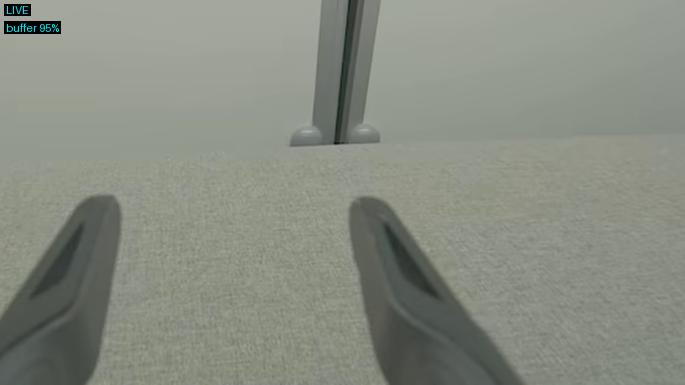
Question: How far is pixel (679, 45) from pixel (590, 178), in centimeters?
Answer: 46.9

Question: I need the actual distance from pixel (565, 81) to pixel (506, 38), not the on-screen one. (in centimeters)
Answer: 10.2

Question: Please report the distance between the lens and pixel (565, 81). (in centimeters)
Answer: 77.1

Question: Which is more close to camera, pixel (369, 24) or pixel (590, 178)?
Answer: pixel (590, 178)

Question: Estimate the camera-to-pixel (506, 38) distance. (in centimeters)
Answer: 72.3

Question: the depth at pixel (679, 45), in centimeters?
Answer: 77.7

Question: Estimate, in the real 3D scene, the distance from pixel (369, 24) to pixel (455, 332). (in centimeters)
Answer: 63.4

